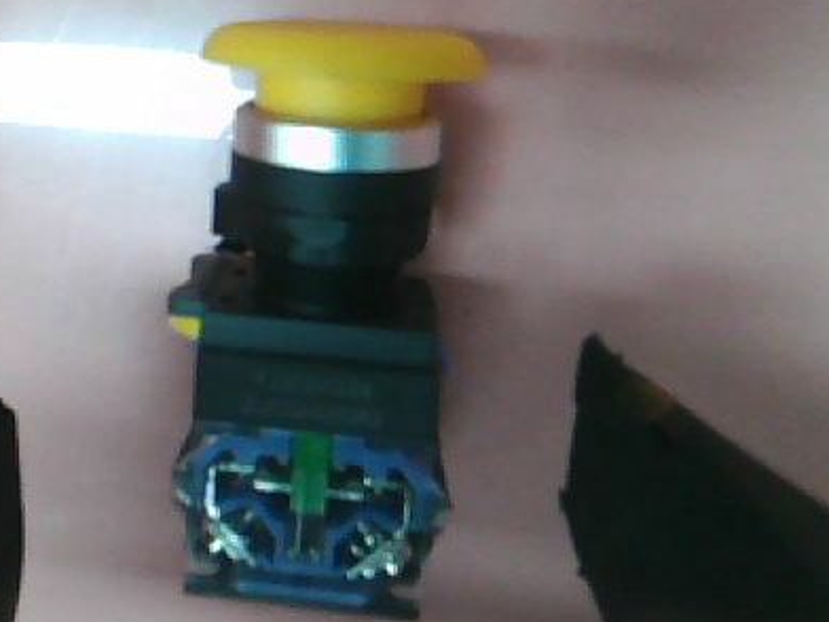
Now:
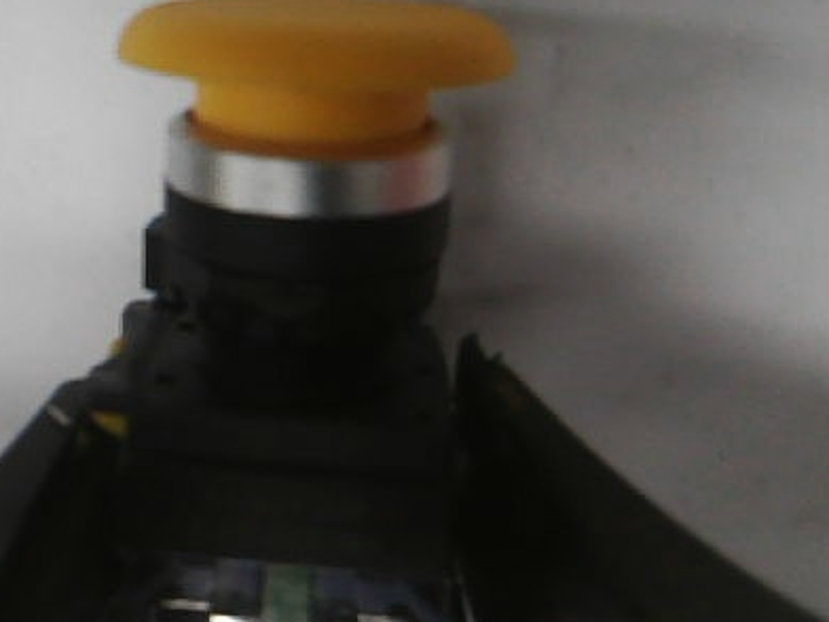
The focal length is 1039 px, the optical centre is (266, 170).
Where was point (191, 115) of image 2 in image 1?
moved
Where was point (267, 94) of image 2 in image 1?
moved
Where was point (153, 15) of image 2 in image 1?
moved
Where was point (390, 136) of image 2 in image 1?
moved
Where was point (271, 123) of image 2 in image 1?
moved
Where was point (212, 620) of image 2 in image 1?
moved
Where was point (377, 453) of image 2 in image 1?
moved
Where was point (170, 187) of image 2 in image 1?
moved
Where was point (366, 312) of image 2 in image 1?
moved
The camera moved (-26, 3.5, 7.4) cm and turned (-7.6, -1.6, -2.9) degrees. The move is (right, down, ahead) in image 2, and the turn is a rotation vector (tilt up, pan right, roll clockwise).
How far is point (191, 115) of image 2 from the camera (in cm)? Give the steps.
Same point in image 1: it moved, so can't triangulate
Depth by eye ≈ 10.1 cm
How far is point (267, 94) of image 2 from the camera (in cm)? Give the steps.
Same point in image 1: it moved, so can't triangulate
Depth by eye ≈ 9.2 cm
